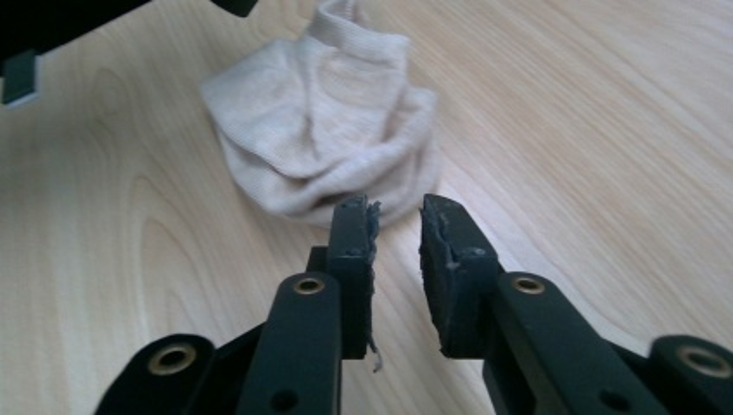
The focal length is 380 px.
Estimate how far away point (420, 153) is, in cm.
14.9
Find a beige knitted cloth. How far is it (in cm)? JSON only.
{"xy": [322, 114], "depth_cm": 13.6}
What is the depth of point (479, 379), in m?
0.117
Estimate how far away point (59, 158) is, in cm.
19.7
